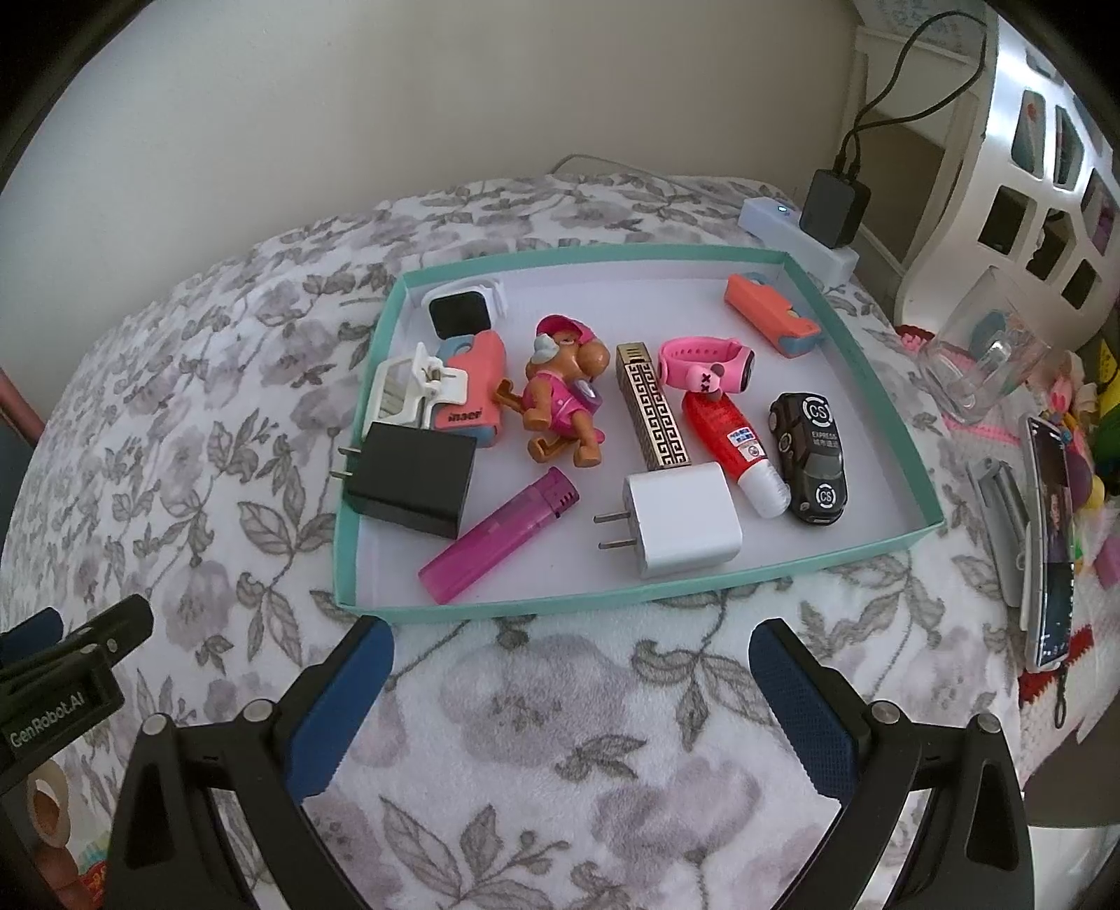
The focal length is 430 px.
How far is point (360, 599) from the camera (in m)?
0.176
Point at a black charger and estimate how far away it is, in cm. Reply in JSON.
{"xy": [414, 480], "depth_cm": 17.2}
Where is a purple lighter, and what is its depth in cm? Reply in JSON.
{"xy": [501, 535], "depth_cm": 18.5}
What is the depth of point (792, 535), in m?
0.188
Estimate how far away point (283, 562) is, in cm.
19.5
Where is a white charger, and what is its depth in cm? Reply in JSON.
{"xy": [682, 518], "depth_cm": 16.7}
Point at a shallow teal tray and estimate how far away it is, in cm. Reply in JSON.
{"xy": [633, 596], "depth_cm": 16.2}
